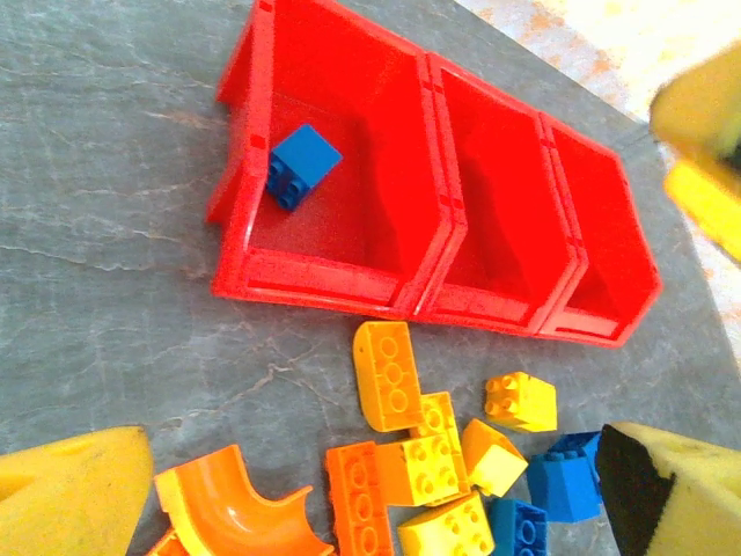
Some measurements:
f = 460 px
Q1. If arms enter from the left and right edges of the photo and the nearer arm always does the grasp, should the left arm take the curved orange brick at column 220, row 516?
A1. yes

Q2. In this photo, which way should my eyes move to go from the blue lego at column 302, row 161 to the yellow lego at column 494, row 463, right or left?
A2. right

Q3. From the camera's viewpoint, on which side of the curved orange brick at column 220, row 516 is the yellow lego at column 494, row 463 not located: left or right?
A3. left

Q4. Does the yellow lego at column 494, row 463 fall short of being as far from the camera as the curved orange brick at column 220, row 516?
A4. no

